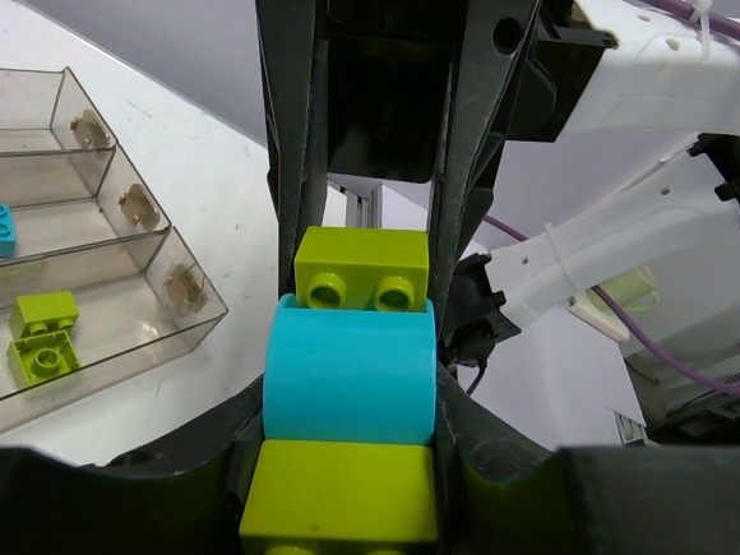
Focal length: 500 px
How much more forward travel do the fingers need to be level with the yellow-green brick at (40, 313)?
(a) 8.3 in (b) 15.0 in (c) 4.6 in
(c)
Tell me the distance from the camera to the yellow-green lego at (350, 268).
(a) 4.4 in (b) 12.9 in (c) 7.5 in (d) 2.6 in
(a)
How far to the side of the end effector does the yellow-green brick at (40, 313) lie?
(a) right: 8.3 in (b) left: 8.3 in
(b)
